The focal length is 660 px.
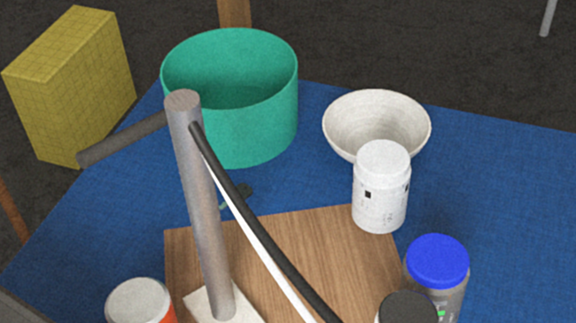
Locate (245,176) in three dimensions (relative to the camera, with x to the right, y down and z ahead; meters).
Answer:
(-0.061, 0.022, 0.960)

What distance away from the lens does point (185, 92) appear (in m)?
0.559

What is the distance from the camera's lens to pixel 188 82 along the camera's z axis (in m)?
1.052

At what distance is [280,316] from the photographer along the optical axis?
2.594ft

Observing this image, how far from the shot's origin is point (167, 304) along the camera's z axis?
2.194ft

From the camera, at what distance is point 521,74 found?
2132mm

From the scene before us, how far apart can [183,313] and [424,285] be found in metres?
0.301

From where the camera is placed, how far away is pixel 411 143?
3.196 ft

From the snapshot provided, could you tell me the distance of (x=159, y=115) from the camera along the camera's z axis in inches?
34.52

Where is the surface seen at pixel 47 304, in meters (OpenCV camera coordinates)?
(-0.298, 0.178, 0.819)

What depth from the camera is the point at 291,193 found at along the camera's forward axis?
3.062ft

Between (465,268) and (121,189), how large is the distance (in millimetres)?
511

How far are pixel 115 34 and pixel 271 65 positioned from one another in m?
1.019
